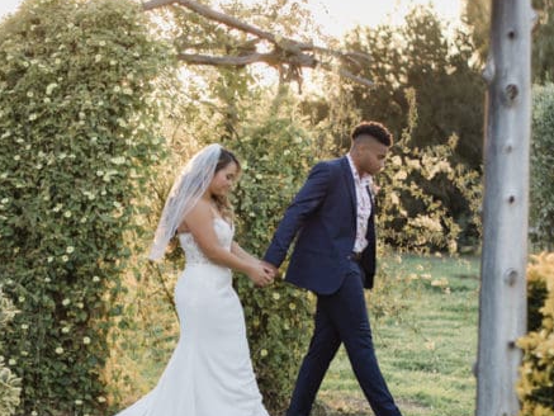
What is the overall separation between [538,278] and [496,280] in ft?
0.72

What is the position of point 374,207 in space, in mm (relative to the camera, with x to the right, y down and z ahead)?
(756, 0, 9138)

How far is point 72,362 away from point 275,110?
2703mm

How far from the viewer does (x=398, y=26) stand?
33608 mm

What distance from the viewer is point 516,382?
16.4 feet

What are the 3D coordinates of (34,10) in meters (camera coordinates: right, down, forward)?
(-1.89, -1.54, 8.95)

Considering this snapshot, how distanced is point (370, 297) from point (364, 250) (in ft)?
6.01

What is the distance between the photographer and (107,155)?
8742 mm

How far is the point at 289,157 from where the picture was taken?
9.69m

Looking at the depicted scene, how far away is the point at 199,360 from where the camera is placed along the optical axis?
27.5ft

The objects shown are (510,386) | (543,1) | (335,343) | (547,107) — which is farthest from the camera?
(543,1)

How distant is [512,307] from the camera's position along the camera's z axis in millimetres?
5051

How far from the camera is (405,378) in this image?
11623 mm

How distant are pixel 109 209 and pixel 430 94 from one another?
80.2 feet

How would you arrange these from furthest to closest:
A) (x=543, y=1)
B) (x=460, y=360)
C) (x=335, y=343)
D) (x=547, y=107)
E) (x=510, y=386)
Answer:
(x=543, y=1), (x=547, y=107), (x=460, y=360), (x=335, y=343), (x=510, y=386)

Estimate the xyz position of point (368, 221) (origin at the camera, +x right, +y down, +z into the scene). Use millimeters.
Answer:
(672, 103, 8672)

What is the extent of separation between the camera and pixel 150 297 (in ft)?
31.0

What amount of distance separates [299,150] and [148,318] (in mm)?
1890

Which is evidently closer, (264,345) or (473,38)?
(264,345)

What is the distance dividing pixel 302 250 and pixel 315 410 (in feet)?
6.04

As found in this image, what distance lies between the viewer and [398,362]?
1268 cm

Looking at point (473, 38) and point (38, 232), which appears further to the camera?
point (473, 38)

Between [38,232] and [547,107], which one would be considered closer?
[38,232]
